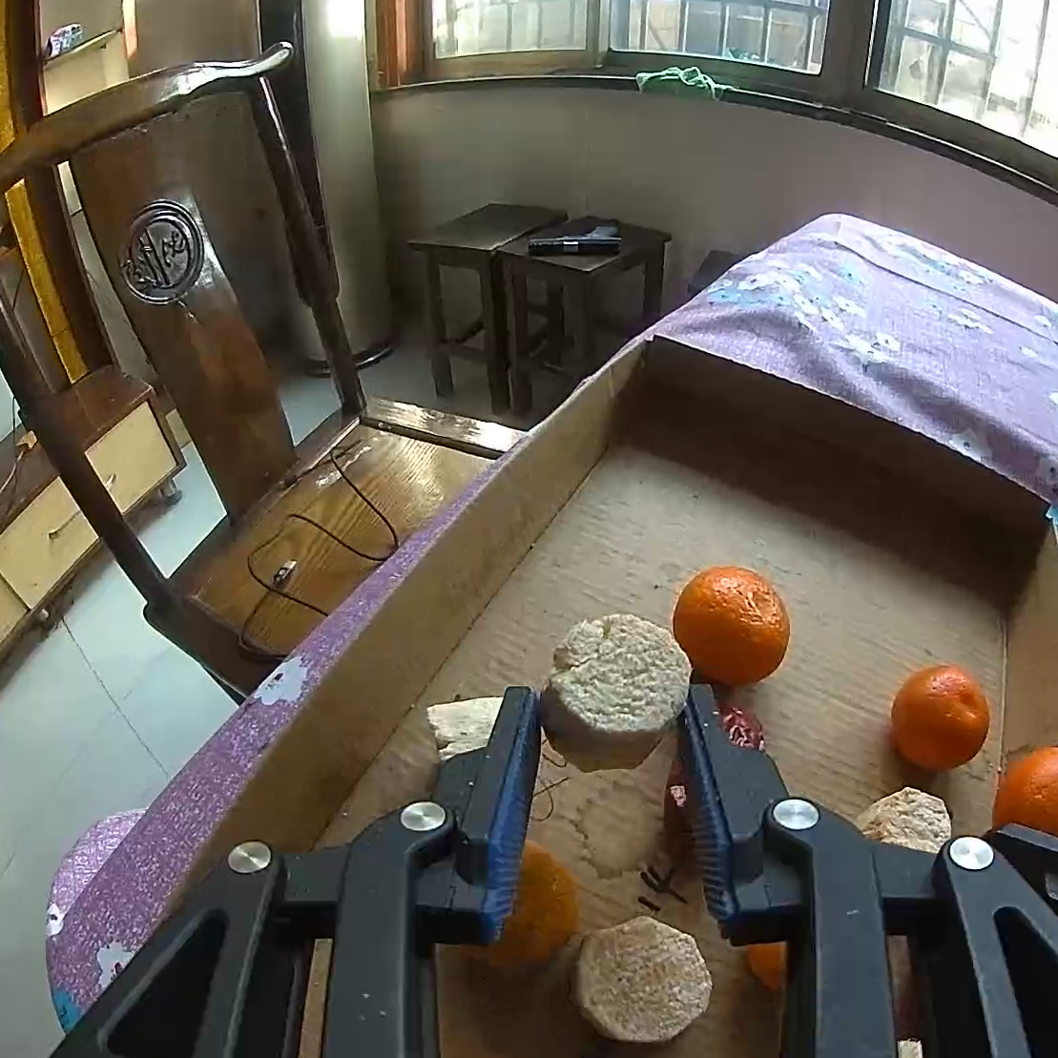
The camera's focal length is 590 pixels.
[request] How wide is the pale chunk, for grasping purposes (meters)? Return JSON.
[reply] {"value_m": 0.025}
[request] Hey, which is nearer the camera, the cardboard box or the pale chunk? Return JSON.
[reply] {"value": "pale chunk"}
